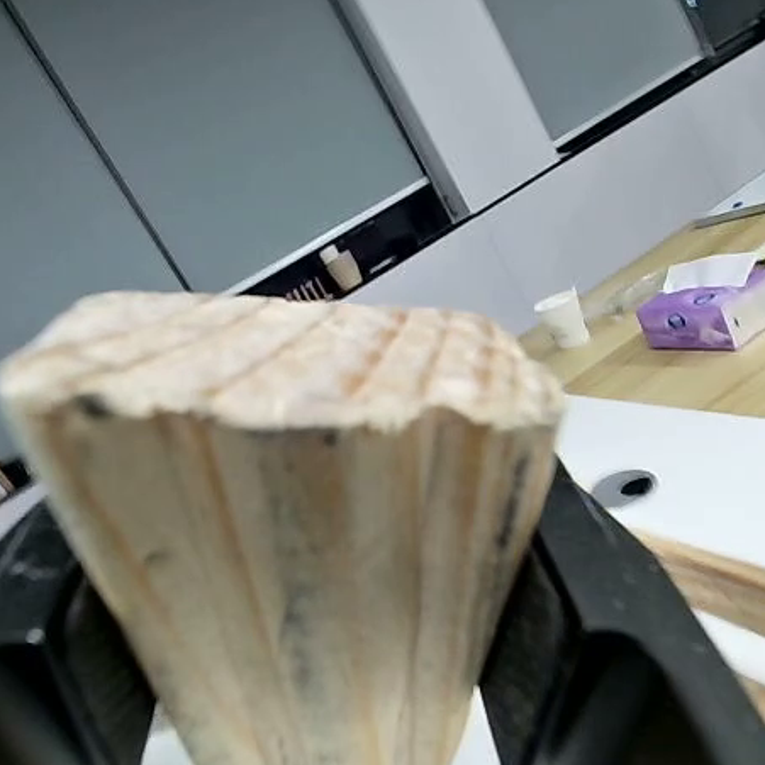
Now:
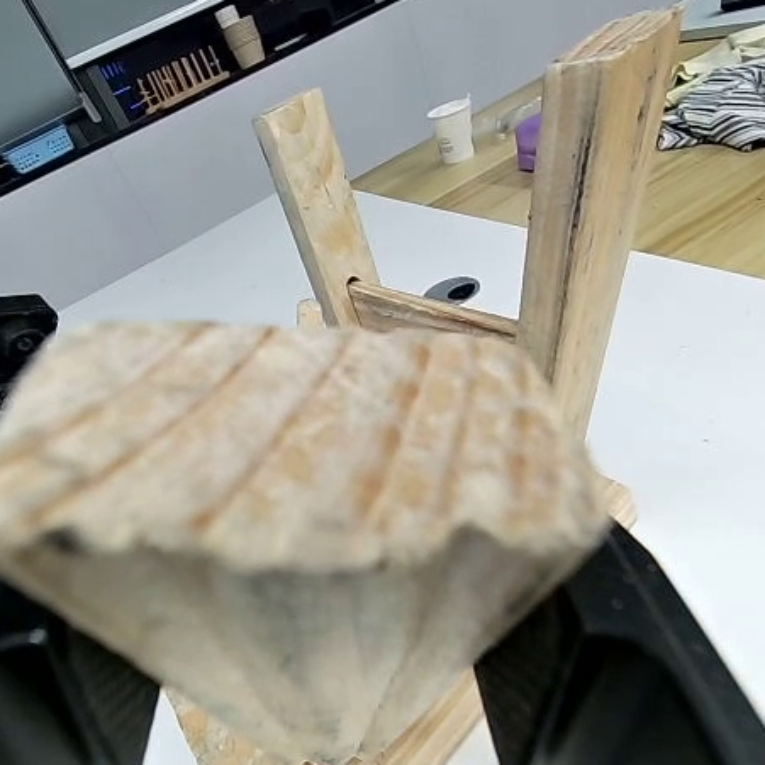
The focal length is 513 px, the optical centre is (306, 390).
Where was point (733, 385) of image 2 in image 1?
out of view
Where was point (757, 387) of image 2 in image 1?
out of view
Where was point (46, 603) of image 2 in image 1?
on the gripper
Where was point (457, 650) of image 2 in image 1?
on the gripper
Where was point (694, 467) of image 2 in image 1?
out of view
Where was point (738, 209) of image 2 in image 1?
out of view
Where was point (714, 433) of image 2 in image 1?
out of view
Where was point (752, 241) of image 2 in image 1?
out of view
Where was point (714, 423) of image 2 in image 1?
out of view
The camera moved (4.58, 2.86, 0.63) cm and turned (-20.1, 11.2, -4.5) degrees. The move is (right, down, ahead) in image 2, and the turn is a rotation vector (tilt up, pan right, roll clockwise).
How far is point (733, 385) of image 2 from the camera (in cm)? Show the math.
Same point in image 1: out of view, so can't triangulate
Estimated depth ≈ 31.4 cm
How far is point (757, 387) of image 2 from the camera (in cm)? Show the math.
Same point in image 1: out of view, so can't triangulate
Estimated depth ≈ 30.7 cm
